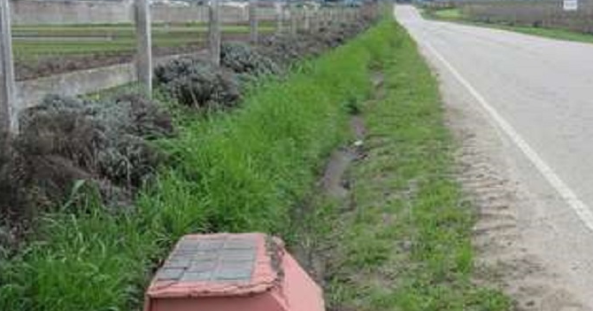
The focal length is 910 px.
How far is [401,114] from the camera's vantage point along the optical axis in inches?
500

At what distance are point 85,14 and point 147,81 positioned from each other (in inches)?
41.8

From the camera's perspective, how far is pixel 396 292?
5118 mm

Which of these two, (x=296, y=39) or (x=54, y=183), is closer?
(x=54, y=183)

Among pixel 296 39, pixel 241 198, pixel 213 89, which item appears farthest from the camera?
pixel 296 39

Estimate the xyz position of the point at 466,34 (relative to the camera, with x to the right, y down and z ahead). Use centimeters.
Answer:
(981, -698, 5197)

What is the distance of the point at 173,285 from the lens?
4050 mm

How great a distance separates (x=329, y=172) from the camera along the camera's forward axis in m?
9.37

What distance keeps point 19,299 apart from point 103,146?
212 centimetres

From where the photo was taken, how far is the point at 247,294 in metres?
3.97

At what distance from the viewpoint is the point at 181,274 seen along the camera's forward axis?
4.28 m

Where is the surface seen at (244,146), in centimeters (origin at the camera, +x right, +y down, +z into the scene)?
(-43, -7, 760)

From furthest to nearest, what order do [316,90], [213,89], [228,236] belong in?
[316,90] > [213,89] > [228,236]

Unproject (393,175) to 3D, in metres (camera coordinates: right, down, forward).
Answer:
(0.92, 0.19, 8.53)

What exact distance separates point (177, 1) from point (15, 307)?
10.6m

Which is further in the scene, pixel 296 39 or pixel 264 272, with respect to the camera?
pixel 296 39

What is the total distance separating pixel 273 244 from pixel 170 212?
1025mm

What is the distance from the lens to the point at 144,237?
5.27 metres

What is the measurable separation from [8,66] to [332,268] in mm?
2360

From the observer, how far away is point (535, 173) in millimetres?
8317

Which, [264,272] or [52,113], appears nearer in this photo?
[264,272]

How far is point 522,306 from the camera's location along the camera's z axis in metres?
4.80

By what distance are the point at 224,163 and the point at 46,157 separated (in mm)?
1708
